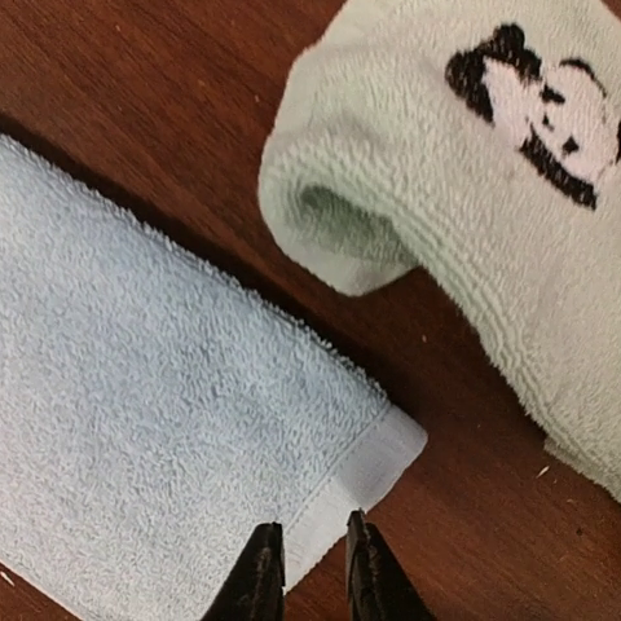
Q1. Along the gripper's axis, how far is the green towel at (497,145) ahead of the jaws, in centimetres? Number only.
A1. 2.7

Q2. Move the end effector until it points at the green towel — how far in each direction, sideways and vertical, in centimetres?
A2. right: 3.8 and up: 8.5

